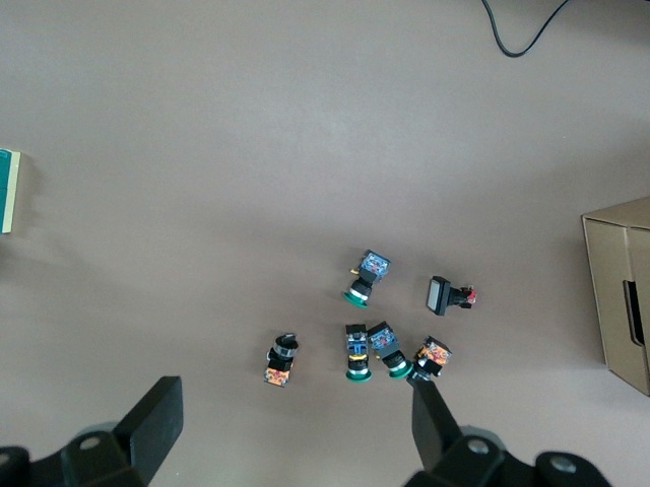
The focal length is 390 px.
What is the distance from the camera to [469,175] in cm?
54.7

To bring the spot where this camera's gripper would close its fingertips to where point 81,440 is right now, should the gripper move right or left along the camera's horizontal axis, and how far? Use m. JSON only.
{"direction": "left", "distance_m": 0.058}

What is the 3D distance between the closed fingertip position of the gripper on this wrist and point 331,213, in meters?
0.410

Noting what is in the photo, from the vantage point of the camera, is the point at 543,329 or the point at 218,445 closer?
the point at 543,329

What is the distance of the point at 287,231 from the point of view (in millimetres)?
565

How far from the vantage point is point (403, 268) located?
22.47 inches

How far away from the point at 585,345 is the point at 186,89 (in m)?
0.688

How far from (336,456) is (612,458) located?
0.438 metres

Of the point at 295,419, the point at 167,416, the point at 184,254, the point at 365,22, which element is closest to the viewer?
the point at 167,416

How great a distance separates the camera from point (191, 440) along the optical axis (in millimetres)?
625

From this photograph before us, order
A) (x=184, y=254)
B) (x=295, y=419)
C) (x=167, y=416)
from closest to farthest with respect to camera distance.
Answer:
(x=167, y=416), (x=184, y=254), (x=295, y=419)

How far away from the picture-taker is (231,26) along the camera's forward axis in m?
0.519

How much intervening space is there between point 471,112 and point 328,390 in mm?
456

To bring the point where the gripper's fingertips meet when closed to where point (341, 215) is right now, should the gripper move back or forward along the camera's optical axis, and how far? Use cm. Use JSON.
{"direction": "forward", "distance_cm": 39.6}

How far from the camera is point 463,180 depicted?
548mm

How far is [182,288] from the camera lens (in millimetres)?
582

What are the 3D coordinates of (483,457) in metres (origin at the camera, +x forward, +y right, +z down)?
(0.100, 0.040, 0.055)

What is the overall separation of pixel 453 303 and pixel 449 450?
475mm

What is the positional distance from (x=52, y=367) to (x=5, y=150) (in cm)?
33.0

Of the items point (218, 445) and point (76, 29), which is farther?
point (218, 445)

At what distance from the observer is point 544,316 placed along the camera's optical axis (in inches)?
22.82

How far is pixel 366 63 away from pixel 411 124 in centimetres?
10.2

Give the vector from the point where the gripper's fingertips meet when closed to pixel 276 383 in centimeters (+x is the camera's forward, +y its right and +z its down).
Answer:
(41.4, -6.4, 14.4)

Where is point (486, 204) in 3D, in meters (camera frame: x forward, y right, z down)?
(0.553, 0.225, -0.058)

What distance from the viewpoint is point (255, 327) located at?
590 mm

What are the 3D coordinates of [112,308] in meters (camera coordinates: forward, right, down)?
(0.589, -0.325, 0.096)

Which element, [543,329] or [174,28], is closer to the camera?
[174,28]
